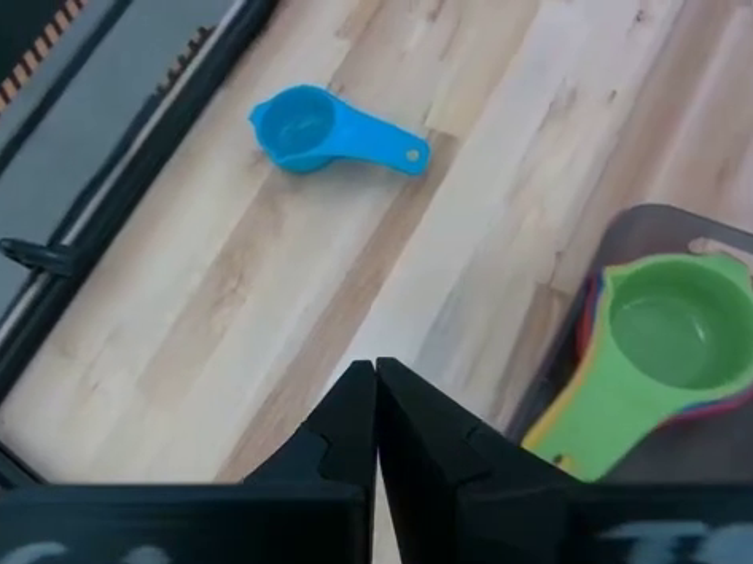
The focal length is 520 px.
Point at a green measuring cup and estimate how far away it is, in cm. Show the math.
Pixel: (678, 351)
Endpoints: (617, 461), (715, 255)
Size in the image = √((715 − 617)² + (461 − 255)²) = 228 px
Physical size ≈ 11.5 cm
Depth = focal length × physical size ÷ size in the image = 520 × 11.5 ÷ 228 = 26.2 cm
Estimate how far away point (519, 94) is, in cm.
39.7
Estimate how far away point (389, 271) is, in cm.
37.2
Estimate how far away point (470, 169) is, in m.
0.385
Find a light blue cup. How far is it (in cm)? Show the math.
Pixel: (314, 129)
Endpoints: (255, 127), (404, 131)
Size in the image = √((404 − 255)² + (131 − 127)²) = 149 px
Physical size ≈ 11.6 cm
Depth = focal length × physical size ÷ size in the image = 520 × 11.6 ÷ 149 = 40.5 cm
